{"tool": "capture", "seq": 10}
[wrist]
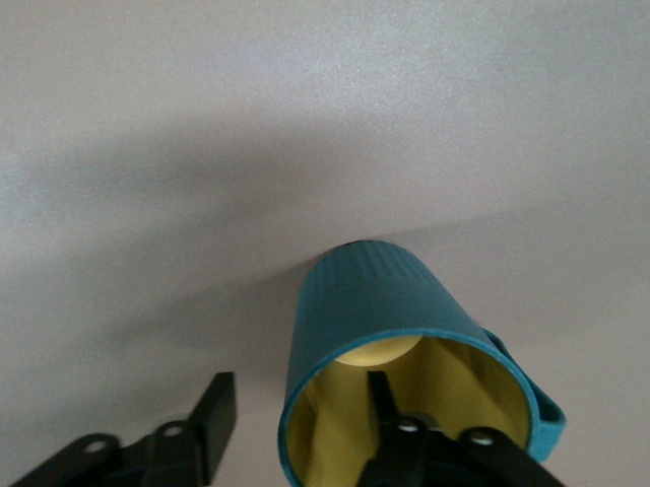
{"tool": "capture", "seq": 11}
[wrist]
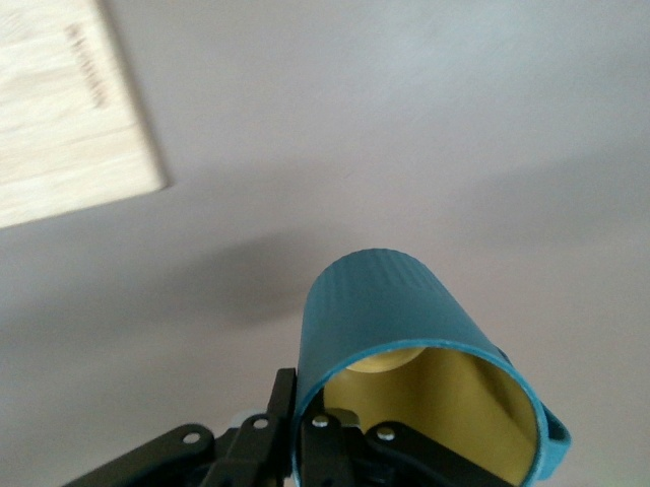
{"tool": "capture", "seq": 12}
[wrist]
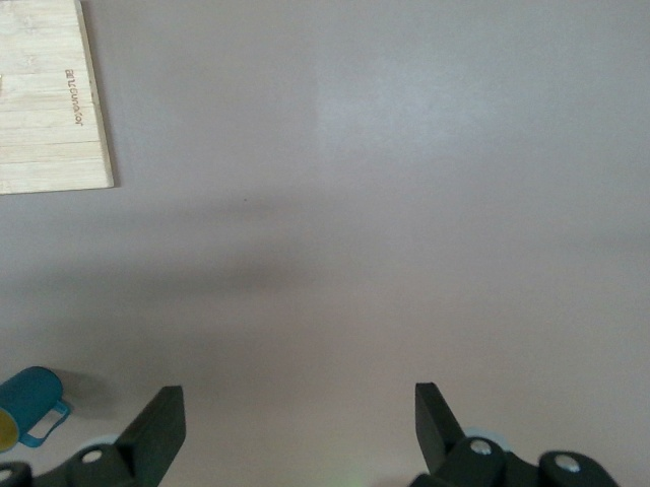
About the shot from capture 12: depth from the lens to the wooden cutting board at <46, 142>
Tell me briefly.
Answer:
535 mm.
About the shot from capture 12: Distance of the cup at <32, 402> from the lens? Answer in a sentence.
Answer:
That's 567 mm.
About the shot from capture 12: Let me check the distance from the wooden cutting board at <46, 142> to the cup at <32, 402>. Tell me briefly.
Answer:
Roughly 374 mm in a straight line.
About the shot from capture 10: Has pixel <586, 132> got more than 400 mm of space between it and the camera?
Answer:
Nope
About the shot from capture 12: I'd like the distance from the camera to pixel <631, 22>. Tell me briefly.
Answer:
About 505 mm from the camera.
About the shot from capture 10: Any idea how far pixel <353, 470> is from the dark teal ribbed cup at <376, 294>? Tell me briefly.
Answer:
Best guess: 70 mm.
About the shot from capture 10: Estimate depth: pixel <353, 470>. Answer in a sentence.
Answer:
Its depth is about 149 mm.
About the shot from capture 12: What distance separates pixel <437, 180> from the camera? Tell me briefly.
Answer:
Roughly 555 mm.
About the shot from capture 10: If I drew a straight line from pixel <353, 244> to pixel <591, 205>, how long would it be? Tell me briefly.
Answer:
Roughly 127 mm.
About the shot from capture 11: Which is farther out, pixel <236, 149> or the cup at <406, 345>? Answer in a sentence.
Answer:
Pixel <236, 149> is the farther one.
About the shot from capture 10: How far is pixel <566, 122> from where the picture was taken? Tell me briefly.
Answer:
Around 191 mm.
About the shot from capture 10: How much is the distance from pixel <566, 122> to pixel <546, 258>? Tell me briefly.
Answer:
Roughly 71 mm.
